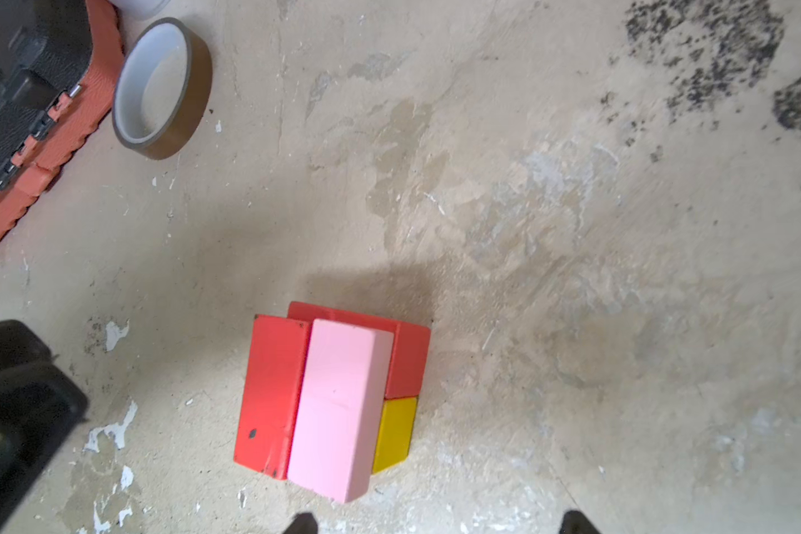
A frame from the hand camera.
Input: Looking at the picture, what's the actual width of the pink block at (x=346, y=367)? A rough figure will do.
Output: approx. 32 mm
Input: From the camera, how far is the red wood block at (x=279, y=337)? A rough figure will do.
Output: approx. 155 mm
